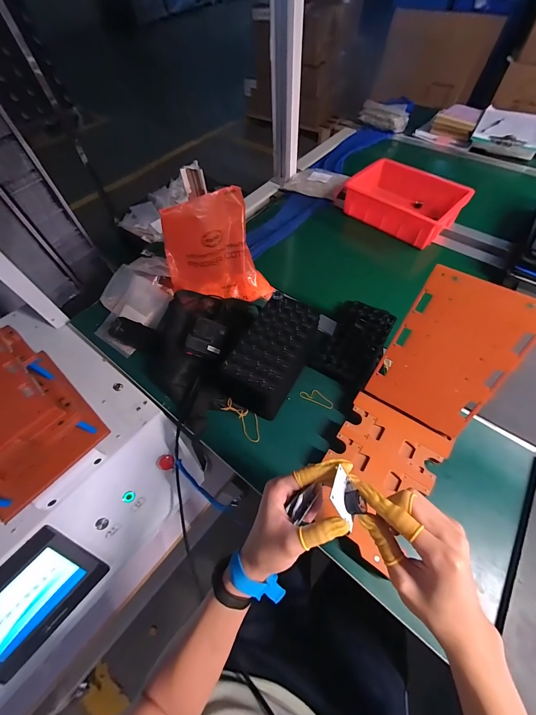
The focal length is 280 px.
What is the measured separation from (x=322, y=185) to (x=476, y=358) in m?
0.727

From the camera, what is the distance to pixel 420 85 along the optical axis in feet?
6.248

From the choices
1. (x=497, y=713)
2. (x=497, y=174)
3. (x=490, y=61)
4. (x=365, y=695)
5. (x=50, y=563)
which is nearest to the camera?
(x=497, y=713)

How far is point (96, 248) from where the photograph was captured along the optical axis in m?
1.340

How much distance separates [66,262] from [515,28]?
2783 mm

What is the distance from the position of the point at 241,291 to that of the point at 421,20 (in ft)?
7.994

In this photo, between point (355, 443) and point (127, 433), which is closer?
point (355, 443)

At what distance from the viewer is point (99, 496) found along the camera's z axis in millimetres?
517

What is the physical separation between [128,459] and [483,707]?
0.554m

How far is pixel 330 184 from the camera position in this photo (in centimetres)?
87.8

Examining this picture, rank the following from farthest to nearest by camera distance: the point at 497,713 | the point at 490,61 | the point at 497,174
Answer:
the point at 490,61 → the point at 497,174 → the point at 497,713

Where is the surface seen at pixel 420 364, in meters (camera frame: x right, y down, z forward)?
(0.249, 0.012, 0.456)

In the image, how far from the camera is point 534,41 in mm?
1509

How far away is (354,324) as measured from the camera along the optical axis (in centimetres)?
61.3

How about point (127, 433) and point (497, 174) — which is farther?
point (497, 174)

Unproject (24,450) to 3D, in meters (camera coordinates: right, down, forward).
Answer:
(-0.358, 0.137, 0.412)

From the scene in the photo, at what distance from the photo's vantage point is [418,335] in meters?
0.445

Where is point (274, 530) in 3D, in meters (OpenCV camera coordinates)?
(0.007, 0.177, 0.287)

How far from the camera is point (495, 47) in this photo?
1.683 m

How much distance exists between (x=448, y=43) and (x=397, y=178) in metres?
1.858

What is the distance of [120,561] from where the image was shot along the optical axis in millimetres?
532

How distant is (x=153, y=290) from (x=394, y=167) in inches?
30.80

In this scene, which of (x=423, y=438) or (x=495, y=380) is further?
(x=423, y=438)
